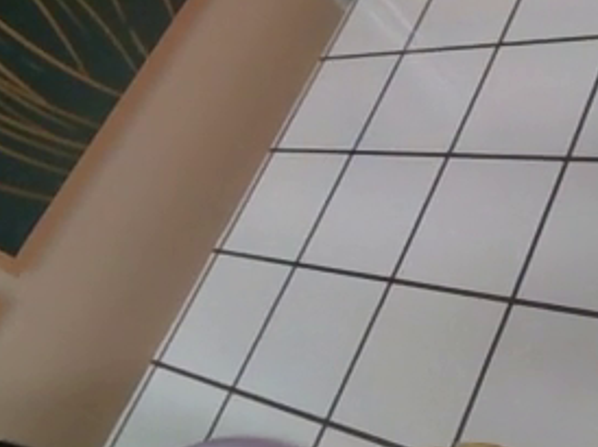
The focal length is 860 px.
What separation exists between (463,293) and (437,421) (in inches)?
3.21

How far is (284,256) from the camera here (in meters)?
0.67

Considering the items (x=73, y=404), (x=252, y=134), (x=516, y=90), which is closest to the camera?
(x=516, y=90)

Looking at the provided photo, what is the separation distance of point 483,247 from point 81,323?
360 millimetres

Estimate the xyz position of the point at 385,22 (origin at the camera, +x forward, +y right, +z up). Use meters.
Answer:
(0.751, 0.076, 0.177)

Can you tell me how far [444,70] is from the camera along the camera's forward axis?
659 millimetres

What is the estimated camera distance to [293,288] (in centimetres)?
64.0

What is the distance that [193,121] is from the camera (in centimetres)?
78.7

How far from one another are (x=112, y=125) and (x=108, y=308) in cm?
15.2

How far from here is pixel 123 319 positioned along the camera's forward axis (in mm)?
760

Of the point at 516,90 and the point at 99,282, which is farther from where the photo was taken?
the point at 99,282

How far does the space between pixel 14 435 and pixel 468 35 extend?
0.47 meters

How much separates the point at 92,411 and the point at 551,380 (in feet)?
1.41

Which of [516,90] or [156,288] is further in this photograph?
[156,288]

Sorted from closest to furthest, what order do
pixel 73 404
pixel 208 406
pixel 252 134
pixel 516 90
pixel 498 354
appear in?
pixel 498 354 → pixel 516 90 → pixel 208 406 → pixel 73 404 → pixel 252 134

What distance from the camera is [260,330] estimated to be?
25.22 inches

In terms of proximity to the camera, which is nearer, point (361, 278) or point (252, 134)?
point (361, 278)

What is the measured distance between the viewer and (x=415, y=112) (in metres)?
0.65

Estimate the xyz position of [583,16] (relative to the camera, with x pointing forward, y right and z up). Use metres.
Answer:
(0.584, 0.201, 0.147)

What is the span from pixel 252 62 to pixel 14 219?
0.26 metres

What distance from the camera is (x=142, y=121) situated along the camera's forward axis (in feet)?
2.49

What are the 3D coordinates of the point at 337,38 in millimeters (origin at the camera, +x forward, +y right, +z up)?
(791, 36, 171)

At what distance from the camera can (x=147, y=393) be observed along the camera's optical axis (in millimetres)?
690
